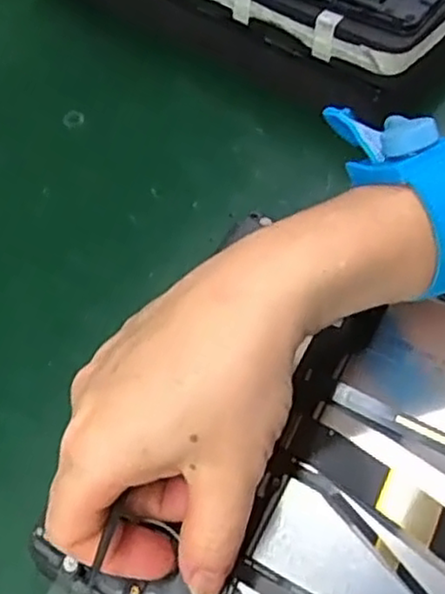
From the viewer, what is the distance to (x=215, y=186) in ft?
1.073

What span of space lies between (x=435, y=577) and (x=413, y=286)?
86 mm

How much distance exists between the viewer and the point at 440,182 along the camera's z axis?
0.200 metres

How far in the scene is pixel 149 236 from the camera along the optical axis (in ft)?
1.027

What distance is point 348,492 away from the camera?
228 millimetres

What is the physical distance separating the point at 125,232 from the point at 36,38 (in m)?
0.184

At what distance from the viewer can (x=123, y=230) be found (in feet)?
1.043

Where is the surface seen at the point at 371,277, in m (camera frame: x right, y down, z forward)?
(0.041, -0.006, 0.193)

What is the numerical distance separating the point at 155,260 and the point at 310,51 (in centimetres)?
12.7

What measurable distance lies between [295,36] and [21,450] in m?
0.224

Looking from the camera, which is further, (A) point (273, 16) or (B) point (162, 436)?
(A) point (273, 16)

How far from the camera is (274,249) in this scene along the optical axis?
0.607 feet

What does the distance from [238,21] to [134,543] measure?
25.4 cm

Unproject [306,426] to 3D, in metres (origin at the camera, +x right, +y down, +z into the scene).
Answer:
(0.028, 0.042, 0.238)

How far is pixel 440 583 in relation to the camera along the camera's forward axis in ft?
0.701

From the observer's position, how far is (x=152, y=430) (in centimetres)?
18.0

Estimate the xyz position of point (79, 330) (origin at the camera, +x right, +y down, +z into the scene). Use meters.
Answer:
(-0.061, 0.013, 0.289)

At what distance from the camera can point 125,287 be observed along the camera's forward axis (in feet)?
0.979
